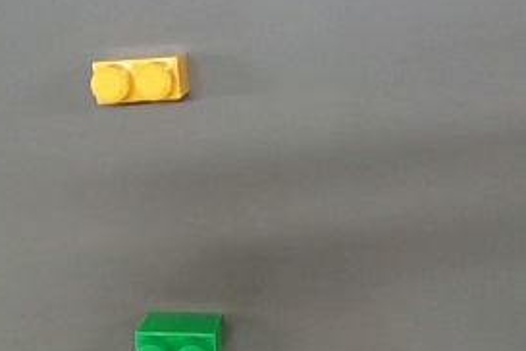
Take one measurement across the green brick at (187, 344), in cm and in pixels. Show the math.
True size ~ 6.6 cm
Endpoints: (135, 344), (222, 344)
Size in pixels = 222 - 135 = 87 px
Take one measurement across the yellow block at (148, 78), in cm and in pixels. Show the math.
True size ~ 6.8 cm
Endpoints: (90, 83), (186, 76)
Size in pixels = sqrt((186 - 90)**2 + (83 - 76)**2) = 96 px
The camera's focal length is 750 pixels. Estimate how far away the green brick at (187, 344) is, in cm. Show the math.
Depth = focal length * true size / size in pixels = 750 * 6.6 / 87 = 56.9 cm
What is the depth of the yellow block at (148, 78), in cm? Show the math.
Depth = focal length * true size / size in pixels = 750 * 6.8 / 96 = 53.1 cm
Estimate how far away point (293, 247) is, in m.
0.599
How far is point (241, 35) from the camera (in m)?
0.570
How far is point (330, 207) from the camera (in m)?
0.592
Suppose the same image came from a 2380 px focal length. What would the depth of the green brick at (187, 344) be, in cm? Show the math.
Depth = focal length * true size / size in pixels = 2380 * 6.6 / 87 = 180.6 cm
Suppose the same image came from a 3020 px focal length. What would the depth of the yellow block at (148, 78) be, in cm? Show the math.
Depth = focal length * true size / size in pixels = 3020 * 6.8 / 96 = 213.9 cm
